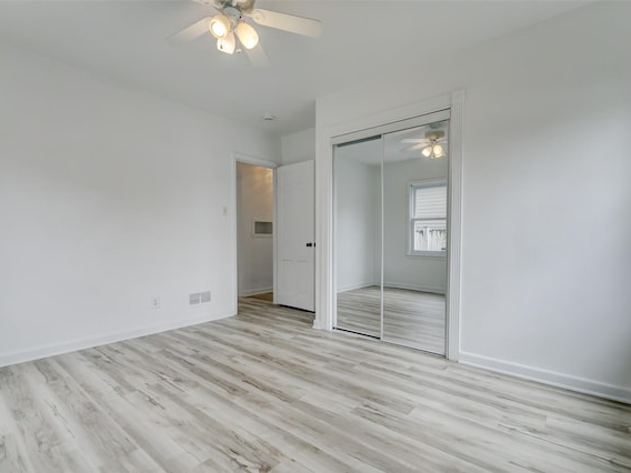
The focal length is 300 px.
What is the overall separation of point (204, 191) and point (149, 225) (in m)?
0.85

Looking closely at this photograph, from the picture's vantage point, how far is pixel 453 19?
7.60 ft

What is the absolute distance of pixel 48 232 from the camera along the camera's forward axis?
286cm

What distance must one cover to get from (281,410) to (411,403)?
34.5 inches

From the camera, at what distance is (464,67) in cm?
269

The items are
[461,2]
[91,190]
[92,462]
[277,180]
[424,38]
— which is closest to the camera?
[92,462]

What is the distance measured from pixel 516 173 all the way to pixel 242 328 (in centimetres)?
330

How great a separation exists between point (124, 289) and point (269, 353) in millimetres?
1793

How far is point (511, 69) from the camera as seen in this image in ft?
8.10

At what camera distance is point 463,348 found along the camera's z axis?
2.71m

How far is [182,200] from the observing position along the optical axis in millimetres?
3892

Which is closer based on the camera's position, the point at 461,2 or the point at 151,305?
the point at 461,2

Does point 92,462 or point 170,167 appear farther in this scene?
point 170,167

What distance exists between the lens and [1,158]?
2630 mm

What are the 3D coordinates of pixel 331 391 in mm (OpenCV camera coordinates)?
(117, 1136, 2234)

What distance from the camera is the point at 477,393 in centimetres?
219

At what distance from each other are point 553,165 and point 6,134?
4527 mm

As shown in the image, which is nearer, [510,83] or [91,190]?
[510,83]

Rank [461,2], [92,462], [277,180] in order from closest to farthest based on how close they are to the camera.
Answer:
1. [92,462]
2. [461,2]
3. [277,180]

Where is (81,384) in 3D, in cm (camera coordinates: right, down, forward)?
(-179, 114, 233)

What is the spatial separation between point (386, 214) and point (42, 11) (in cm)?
337

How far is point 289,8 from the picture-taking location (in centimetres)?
222

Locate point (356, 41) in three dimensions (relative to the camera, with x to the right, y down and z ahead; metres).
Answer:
(0.34, -1.66, 2.60)
